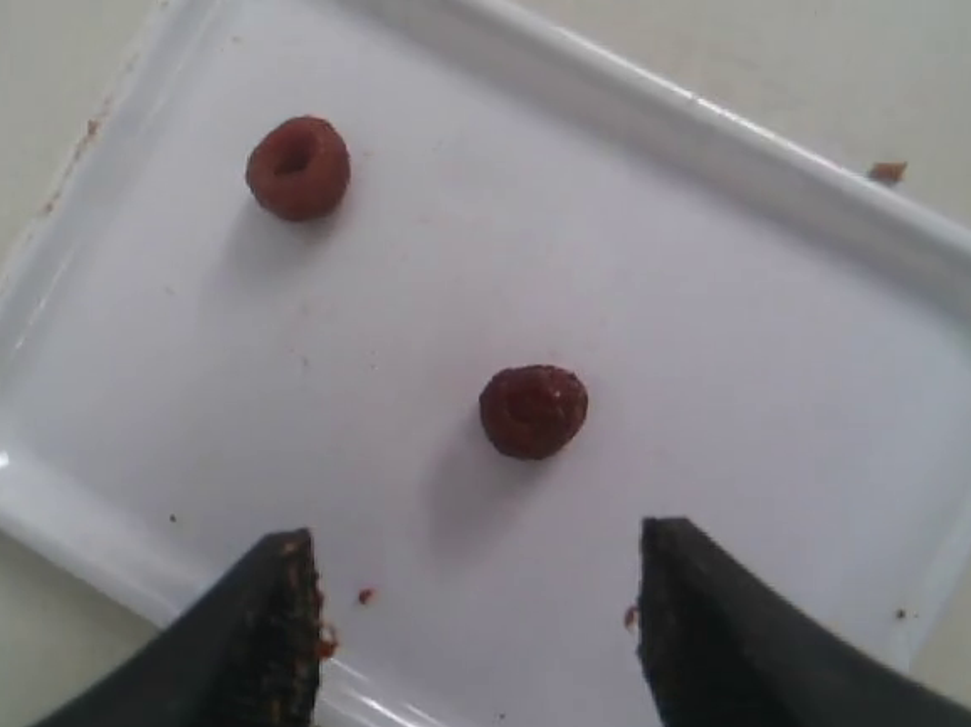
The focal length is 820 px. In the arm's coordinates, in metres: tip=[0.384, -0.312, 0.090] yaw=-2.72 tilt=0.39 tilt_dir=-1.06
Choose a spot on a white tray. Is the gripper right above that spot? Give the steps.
White tray: at (190, 373)
Spot straight below the gripper: (482, 492)
Gap right in the picture ≈ -0.084 m
Gap up in the picture ≈ 0.032 m
Picture right, in the arm's axes = (cos(yaw), sin(yaw)) = (cos(-2.72), sin(-2.72)) = (-0.912, -0.409)
Picture up, in the arm's axes = (-sin(yaw), cos(yaw)) = (0.409, -0.912)
Move = gap right · picture right + gap up · picture up = -0.084 · (-0.912, -0.409) + 0.032 · (0.409, -0.912) = (0.090, 0.005) m
Target = tip + move = (0.384, -0.312) + (0.090, 0.005) = (0.474, -0.307) m
Distance to move = √(0.090² + 0.005²) = 0.090 m
Lined up (within 0.02 m)? 0.090 ≥ 0.02, so no
